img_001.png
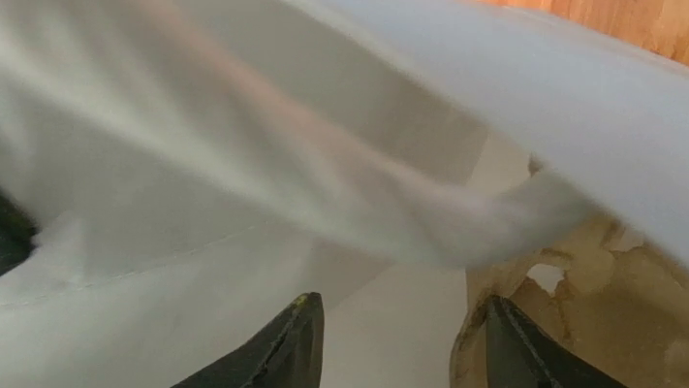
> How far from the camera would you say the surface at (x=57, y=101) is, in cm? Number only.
8.4
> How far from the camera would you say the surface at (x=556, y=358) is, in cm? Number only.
9.7
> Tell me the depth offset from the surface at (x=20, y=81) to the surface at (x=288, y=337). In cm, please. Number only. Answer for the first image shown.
2.9
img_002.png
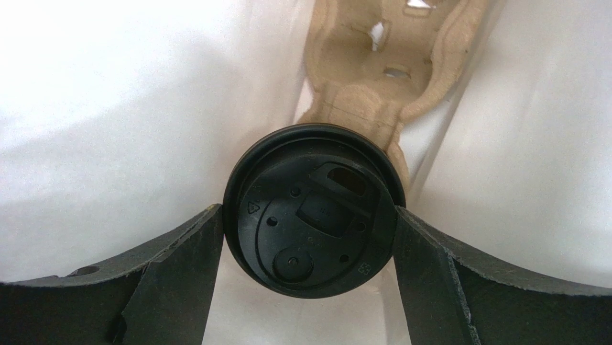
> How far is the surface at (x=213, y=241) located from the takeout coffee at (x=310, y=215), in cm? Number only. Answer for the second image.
4.2
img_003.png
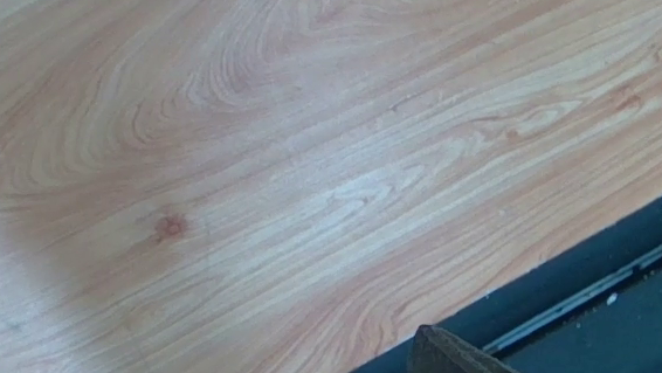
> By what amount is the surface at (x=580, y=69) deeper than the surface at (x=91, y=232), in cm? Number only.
8.4
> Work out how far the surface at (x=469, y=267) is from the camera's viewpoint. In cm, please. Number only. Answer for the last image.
42.5
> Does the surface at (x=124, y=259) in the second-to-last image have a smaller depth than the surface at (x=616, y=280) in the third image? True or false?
true
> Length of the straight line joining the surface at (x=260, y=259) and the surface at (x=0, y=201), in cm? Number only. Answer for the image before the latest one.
18.8
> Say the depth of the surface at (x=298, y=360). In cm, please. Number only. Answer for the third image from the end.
11.0
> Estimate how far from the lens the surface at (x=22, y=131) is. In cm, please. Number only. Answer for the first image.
8.5
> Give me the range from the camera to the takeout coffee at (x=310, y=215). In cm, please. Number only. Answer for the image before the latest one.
13.6
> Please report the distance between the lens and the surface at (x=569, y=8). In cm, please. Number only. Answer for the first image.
33.7
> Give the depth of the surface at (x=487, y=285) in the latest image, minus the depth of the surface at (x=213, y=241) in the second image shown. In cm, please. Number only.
30.2
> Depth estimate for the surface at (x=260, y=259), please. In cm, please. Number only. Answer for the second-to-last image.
14.1
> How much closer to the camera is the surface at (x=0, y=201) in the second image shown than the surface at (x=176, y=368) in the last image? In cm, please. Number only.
17.2
